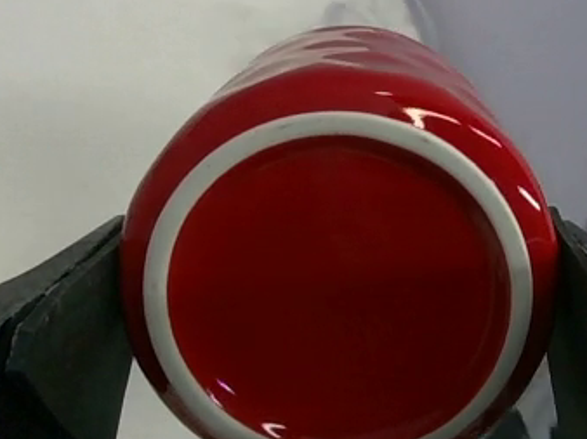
Give the depth of the red mug relative to the camera.
Answer: 11.1cm
How wide does the hand have to open to take the red mug?
Answer: 7.3cm
